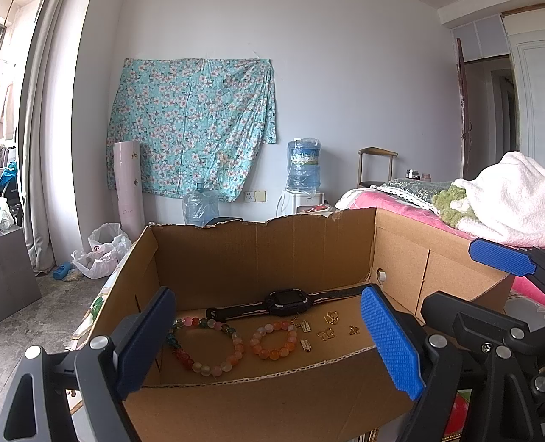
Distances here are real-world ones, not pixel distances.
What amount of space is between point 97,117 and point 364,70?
222.4 cm

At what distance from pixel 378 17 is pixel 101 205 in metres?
2.94

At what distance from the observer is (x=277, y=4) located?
1710 millimetres

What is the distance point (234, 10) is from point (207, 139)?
122.0 centimetres

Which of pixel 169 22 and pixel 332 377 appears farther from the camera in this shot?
pixel 169 22

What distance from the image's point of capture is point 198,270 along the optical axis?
0.940 ft

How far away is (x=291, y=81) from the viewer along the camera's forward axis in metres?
1.94

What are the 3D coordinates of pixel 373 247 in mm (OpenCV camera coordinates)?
(144, 37, 351)

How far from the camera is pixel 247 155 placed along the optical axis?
6.725 feet

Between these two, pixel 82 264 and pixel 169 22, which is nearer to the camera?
pixel 82 264

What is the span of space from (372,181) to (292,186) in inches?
30.20

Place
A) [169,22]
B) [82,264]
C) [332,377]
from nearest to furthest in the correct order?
[332,377] → [82,264] → [169,22]

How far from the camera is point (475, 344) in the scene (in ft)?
0.23

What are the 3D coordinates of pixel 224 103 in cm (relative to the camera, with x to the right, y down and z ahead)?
(-38.4, -94.2, 190.8)

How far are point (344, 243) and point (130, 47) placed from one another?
92.56 inches

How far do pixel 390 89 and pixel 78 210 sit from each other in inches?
103.70

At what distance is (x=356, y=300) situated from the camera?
31.6cm

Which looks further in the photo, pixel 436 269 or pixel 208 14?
pixel 208 14

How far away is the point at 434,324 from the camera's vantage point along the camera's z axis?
94 millimetres

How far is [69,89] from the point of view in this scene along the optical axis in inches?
42.90

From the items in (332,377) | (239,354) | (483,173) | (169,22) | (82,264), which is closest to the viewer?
(332,377)

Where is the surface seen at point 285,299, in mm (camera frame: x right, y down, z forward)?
(15, 94, 299)

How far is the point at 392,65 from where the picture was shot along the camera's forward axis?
1894 mm
